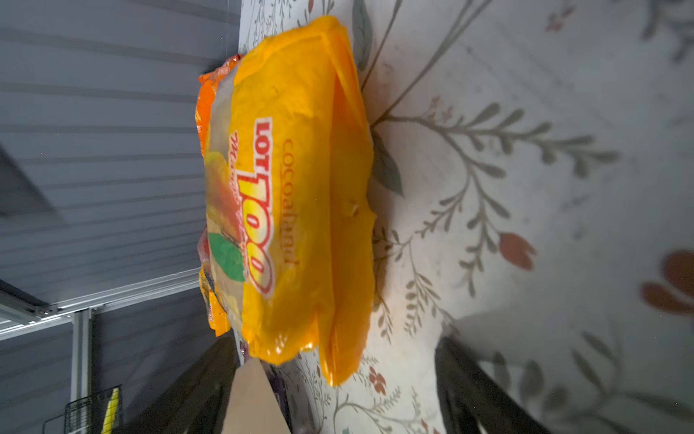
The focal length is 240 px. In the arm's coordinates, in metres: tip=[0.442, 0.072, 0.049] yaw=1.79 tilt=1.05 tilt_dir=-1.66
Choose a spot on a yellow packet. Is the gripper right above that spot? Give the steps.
Yellow packet: at (300, 142)
Where the gripper would land: (331, 350)
Error right in the picture ≈ -0.013 m
Error up in the picture ≈ 0.074 m
Picture right, in the arm's axes = (cos(yaw), sin(yaw)) = (cos(1.79), sin(1.79)) = (-0.217, 0.976)
Picture up, in the arm's axes = (-sin(yaw), cos(yaw)) = (-0.976, -0.217)
Move = error right × picture right + error up × picture up = -0.013 × (-0.217, 0.976) + 0.074 × (-0.976, -0.217) = (-0.069, -0.029) m
Goal = tip + move = (0.442, 0.072) + (-0.069, -0.029) = (0.373, 0.043) m
Length of the move = √((-0.069)² + (-0.029)²) = 0.075 m
Lined up (within 0.02 m)? 0.075 ≥ 0.02, so no
